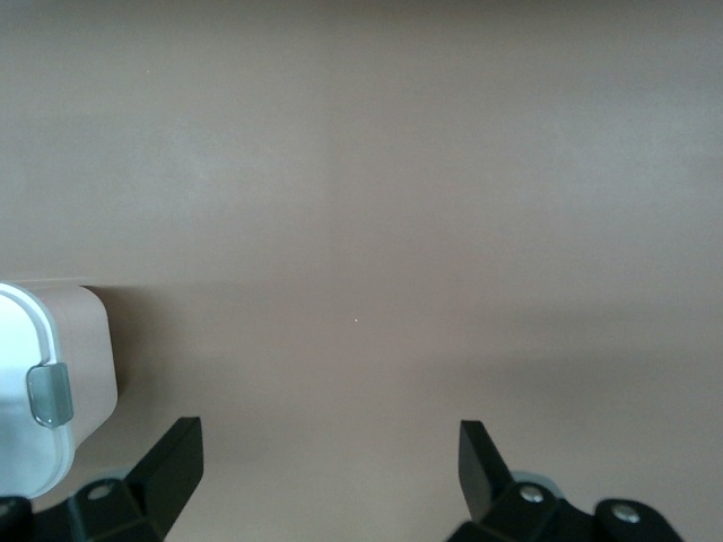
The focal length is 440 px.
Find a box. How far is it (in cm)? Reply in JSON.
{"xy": [45, 395], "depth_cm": 43.7}
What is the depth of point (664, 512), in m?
0.607
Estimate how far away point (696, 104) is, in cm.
54.2
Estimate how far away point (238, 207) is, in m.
0.571
